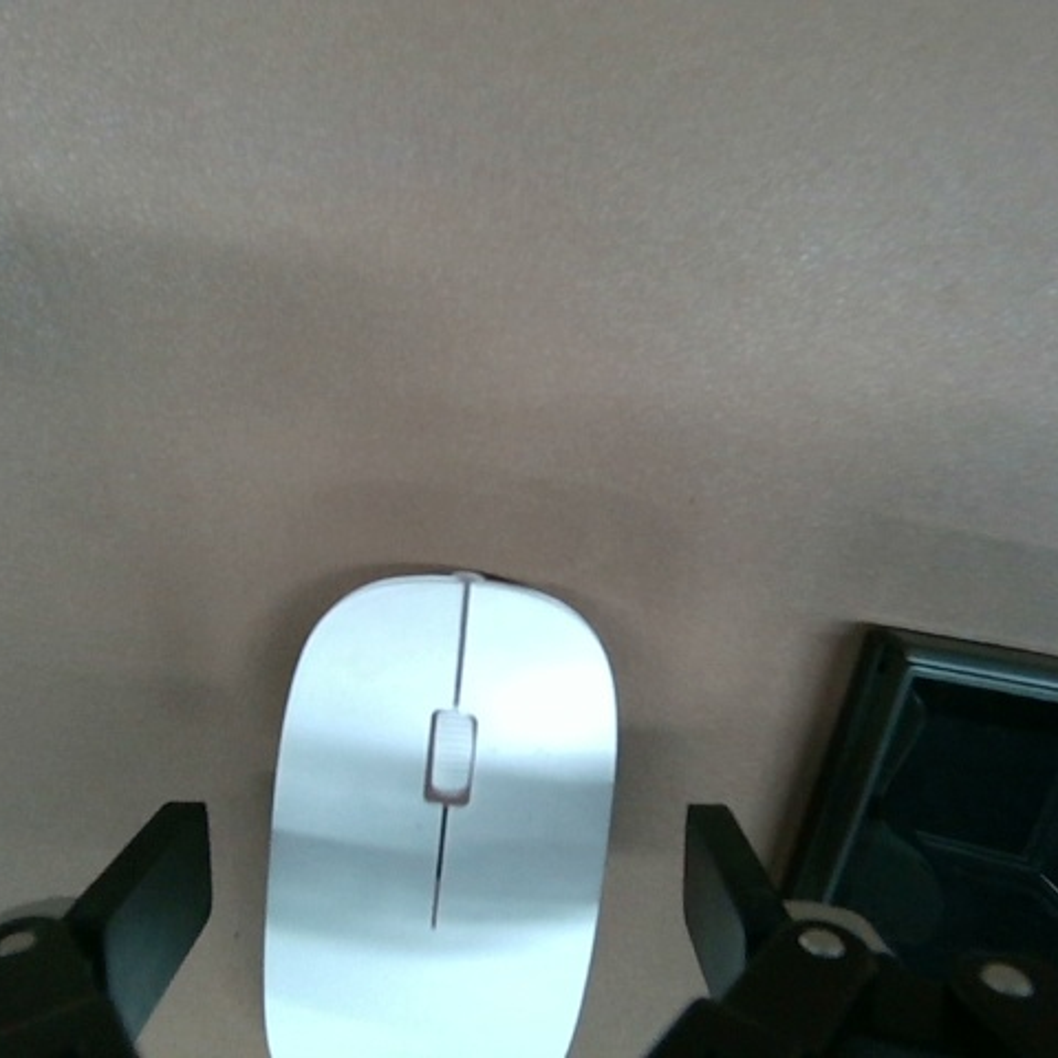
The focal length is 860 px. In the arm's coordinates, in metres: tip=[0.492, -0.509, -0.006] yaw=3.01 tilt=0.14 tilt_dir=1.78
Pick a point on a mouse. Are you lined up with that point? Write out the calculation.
Mouse: pixel (446, 772)
Where the gripper would land: (447, 861)
Error right in the picture ≈ 0.001 m
Error up in the picture ≈ 0.028 m
Picture right, in the arm's axes = (cos(yaw), sin(yaw)) = (cos(3.01), sin(3.01)) = (-0.991, 0.131)
Picture up, in the arm's axes = (-sin(yaw), cos(yaw)) = (-0.131, -0.991)
Move = error right × picture right + error up × picture up = 0.001 × (-0.991, 0.131) + 0.028 × (-0.131, -0.991) = (-0.005, -0.028) m
New position = tip + move = (0.492, -0.509) + (-0.005, -0.028) = (0.487, -0.537) m
Length of the move = √((-0.005)² + (-0.028)²) = 0.028 m
Lined up (within 0.02 m)? 0.028 ≥ 0.02, so no
